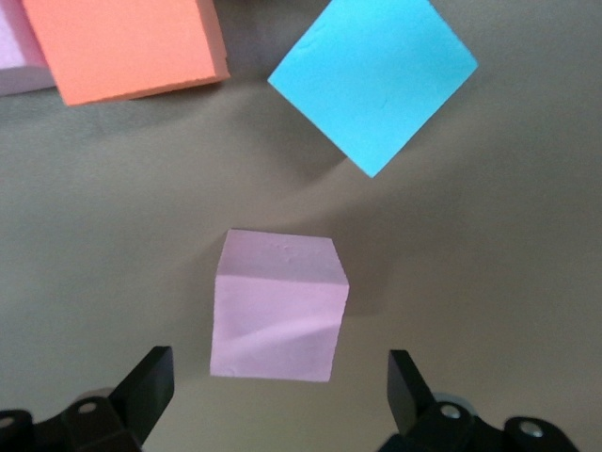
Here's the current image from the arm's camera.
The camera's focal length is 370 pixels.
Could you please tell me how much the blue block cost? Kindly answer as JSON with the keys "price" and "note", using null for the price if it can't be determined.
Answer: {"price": null, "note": "The price can't be told from the photo."}
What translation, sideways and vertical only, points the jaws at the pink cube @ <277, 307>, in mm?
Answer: left 2 mm; up 24 mm
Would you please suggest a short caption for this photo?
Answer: Colourful blocks before a gripper
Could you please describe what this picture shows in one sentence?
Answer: Orange, blue and light purple blocks rest on a plain greyish surface, with two black gripper fingers visible at the bottom of the view.
